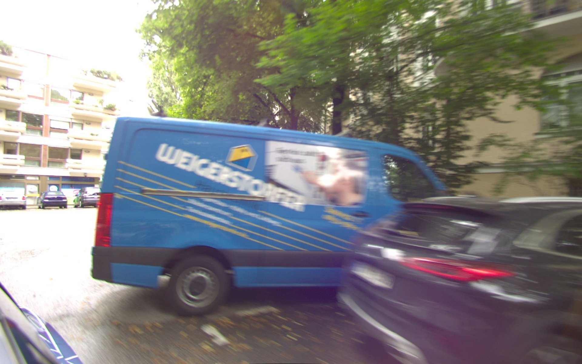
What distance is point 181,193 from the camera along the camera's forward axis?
11.3 feet

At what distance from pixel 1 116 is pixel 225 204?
33268 mm

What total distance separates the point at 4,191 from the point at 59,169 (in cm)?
711

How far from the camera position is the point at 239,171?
12.0 feet

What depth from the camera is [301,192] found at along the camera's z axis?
3.78 m

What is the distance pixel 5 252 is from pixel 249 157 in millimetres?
7102

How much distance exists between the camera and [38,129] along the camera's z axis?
91.0 feet

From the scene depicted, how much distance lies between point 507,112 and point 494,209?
33.8ft

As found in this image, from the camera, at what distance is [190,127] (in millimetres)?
3596

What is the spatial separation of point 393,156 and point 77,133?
3253 cm

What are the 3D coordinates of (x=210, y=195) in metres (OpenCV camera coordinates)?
(-0.88, 0.16, 3.52)

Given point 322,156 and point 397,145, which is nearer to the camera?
point 322,156

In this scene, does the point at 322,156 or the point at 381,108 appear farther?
the point at 381,108

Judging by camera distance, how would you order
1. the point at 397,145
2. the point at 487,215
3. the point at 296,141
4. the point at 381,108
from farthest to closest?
the point at 381,108 > the point at 397,145 > the point at 296,141 > the point at 487,215

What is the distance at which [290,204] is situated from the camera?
12.2 ft

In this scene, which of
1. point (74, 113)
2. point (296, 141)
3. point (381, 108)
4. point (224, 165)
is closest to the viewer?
point (224, 165)

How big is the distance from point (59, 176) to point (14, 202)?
23.6 ft

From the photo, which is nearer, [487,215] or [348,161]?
[487,215]

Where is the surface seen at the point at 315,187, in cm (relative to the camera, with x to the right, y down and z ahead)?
(37, 7, 382)

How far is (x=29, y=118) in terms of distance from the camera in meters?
30.9

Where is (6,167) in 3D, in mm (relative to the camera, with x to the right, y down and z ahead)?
(-23199, -1112, 25097)

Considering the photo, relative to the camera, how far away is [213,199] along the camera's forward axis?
350 centimetres

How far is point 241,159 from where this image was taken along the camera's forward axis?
3.66 m
